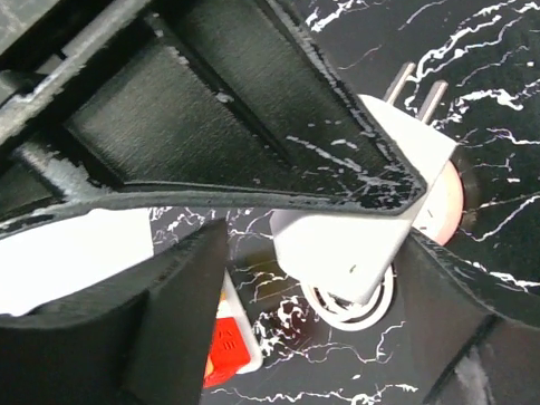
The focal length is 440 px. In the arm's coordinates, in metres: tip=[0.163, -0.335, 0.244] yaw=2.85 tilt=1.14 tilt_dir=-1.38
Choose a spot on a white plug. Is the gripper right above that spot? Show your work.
White plug: at (340, 253)
Going straight down, the gripper lands at: (310, 235)
Error right in the picture: about 0.024 m
Error up in the picture: about -0.003 m
Picture right, in the arm's axes = (cos(yaw), sin(yaw)) = (cos(2.85), sin(2.85)) = (-0.958, 0.287)
Picture up, in the arm's axes = (-sin(yaw), cos(yaw)) = (-0.287, -0.958)
Move = error right * picture right + error up * picture up = 0.024 * (-0.958, 0.287) + (-0.003) * (-0.287, -0.958) = (-0.022, 0.010) m
New position = tip + move = (0.163, -0.335) + (-0.022, 0.010) = (0.141, -0.325) m
Distance to move = sqrt((-0.022)^2 + 0.010^2) = 0.024 m
Lined up (within 0.02 m)? 0.024 >= 0.02, so no
